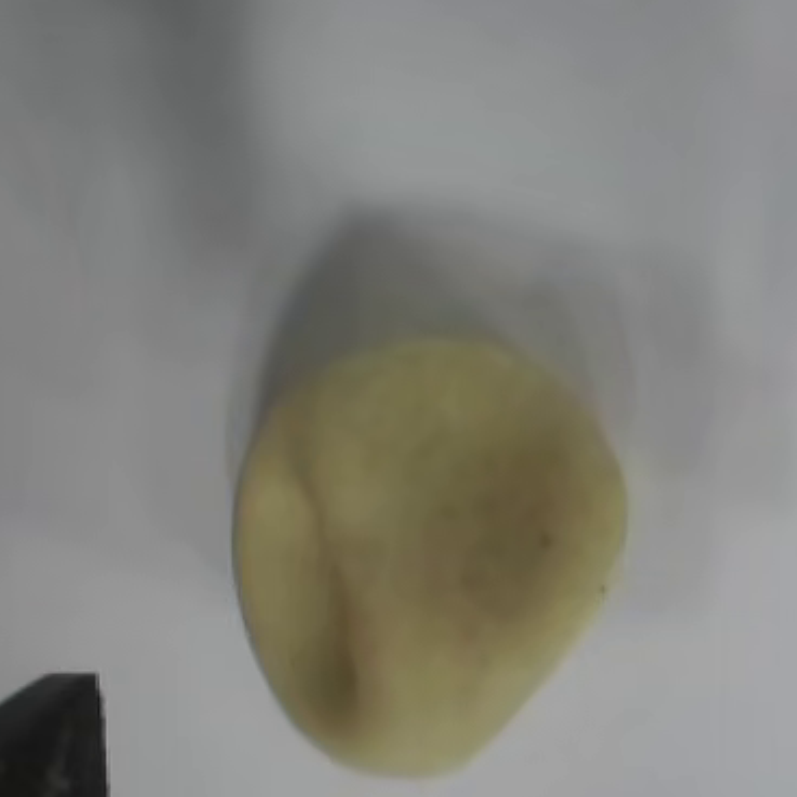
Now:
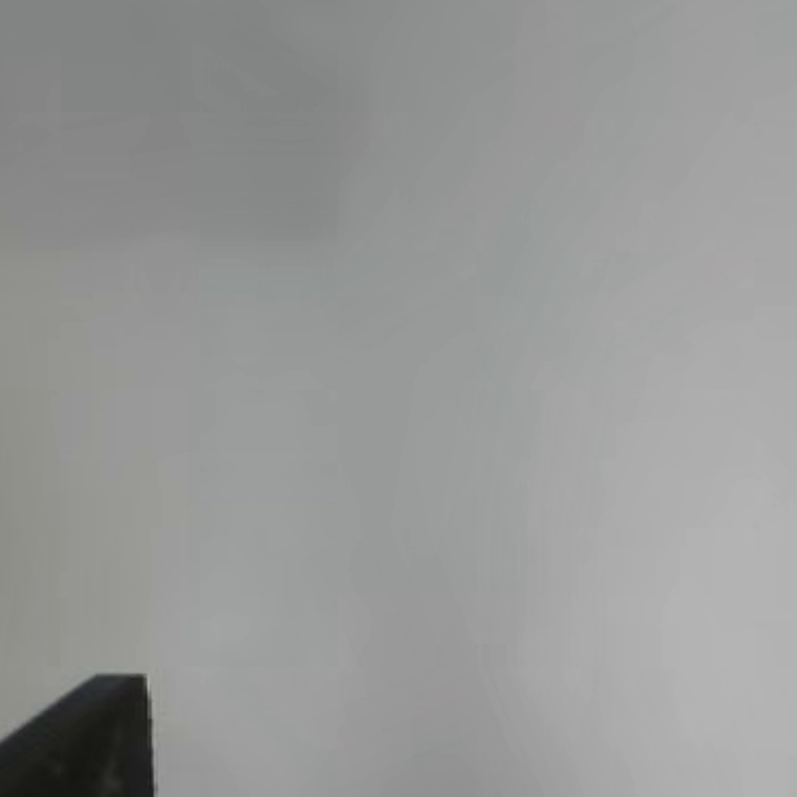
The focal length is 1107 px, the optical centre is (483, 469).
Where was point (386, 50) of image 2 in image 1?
[651, 27]
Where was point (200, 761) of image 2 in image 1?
out of view
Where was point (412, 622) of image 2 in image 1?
out of view
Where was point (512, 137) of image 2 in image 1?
out of view
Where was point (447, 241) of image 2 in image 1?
[731, 347]
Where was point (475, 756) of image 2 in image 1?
out of view
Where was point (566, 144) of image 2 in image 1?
out of view
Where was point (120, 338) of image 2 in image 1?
[190, 482]
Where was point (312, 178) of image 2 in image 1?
[512, 237]
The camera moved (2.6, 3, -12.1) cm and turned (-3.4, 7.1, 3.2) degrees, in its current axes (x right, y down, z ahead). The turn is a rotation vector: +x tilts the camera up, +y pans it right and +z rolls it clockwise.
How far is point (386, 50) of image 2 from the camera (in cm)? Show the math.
Same point in image 1: (651, 27)
Lens distortion: small
With the camera's turn undone = (651, 27) rotated by (3.4, -7.1, -3.2) degrees = (488, -51)
Disparity in x = 488 − 386 = 102 px
Pixels from centre = 488 − 483 = 5 px
Depth = (focal length × move right − pixels from centre × move ahead) ÷ disparity = (1107 × 2.6 − 5 × (-12.1)) ÷ 102 = (2878.2 − (-60.5)) ÷ 102 = 2938.7 ÷ 102 = 28.8 cm
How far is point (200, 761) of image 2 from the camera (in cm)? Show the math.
Same point in image 1: out of view, so can't triangulate
Depth by eye ≈ 32.5 cm
